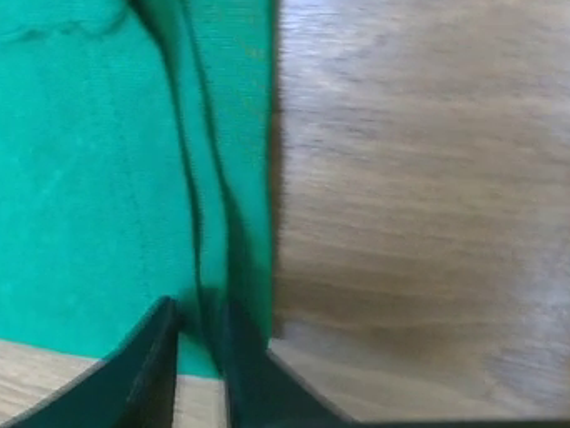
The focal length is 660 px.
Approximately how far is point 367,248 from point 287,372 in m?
0.058

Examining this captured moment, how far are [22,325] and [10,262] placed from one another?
20 mm

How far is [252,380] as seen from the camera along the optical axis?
95 millimetres

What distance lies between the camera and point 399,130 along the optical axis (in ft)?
0.461

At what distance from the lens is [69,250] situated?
6.87 inches

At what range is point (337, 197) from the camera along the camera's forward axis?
0.489ft

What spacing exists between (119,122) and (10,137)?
33 mm

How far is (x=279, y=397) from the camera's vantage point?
9.2 centimetres

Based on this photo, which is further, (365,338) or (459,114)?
(365,338)

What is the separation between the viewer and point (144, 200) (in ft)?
0.535

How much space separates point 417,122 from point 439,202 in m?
0.018

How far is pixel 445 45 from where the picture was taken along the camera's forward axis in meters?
0.133

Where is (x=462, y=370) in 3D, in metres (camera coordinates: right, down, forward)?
(0.040, 0.036, 0.153)

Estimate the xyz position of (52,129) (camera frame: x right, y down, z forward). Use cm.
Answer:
(-5.9, -2.2, 16.4)

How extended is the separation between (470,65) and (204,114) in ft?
0.188

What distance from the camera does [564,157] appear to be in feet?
0.437

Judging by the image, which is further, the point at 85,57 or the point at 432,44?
the point at 85,57

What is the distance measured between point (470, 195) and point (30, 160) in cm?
10.9

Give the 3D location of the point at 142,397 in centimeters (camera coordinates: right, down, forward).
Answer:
(-2.5, 3.2, 11.3)

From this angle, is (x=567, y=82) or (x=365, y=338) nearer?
(x=567, y=82)

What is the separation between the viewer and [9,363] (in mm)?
195
